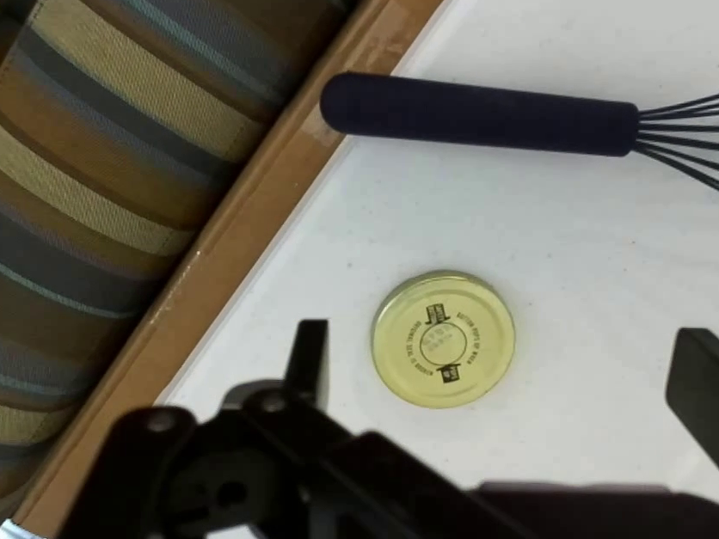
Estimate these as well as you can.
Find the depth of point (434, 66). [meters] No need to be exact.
Looks like 0.25 metres.
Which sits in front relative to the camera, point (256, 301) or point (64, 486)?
point (256, 301)
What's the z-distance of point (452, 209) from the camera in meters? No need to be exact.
About 0.27 metres.
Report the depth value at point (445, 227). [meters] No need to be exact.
It's roughly 0.28 metres from the lens.
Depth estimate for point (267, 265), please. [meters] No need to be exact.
I'd say 0.28 metres.
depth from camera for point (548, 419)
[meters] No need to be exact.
Point (548, 419) sits about 0.31 metres away.
